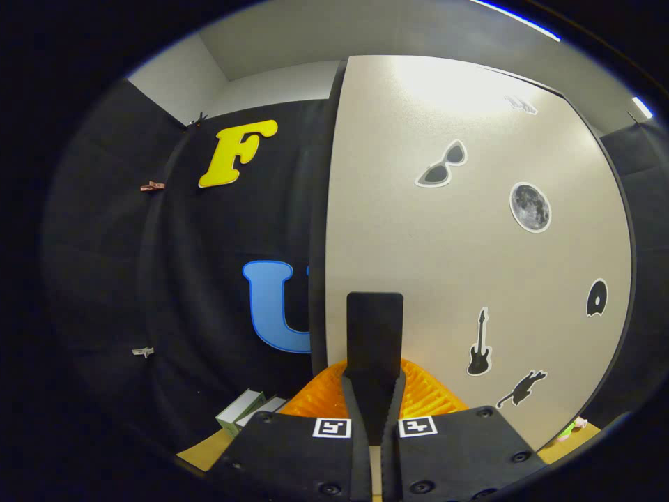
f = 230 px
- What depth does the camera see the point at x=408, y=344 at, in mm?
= 137
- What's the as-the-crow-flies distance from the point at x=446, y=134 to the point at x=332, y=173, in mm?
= 105
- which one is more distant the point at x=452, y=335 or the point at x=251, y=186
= point at x=251, y=186
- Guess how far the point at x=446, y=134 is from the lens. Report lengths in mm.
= 148
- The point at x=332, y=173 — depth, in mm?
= 166
